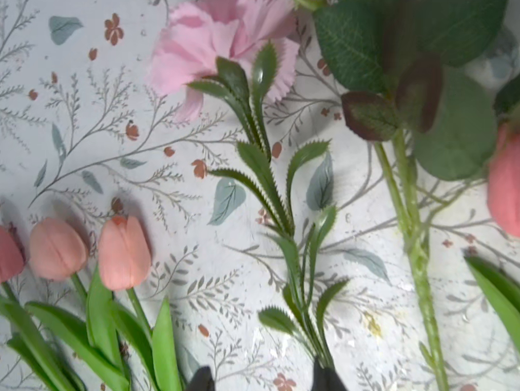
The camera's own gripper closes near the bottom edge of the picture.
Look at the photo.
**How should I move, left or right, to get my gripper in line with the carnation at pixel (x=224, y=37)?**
Left, that's it.

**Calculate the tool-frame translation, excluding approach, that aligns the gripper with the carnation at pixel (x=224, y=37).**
Go 1.9 cm to the left and 7.7 cm up.

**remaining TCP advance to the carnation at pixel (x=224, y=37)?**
8.6 cm along the approach axis.

